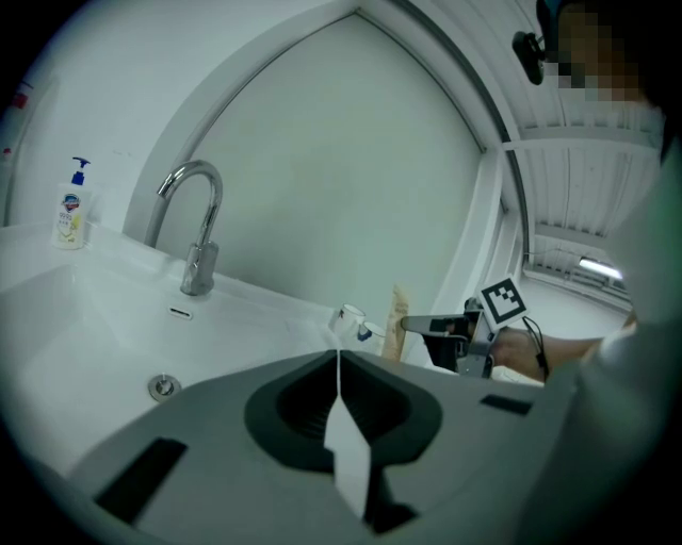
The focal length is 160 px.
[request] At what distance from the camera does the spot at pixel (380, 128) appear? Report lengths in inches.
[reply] Approx. 22.8 inches.
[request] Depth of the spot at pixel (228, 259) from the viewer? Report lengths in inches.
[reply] Approx. 18.7 inches.
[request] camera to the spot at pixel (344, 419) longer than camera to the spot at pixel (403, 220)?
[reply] No.
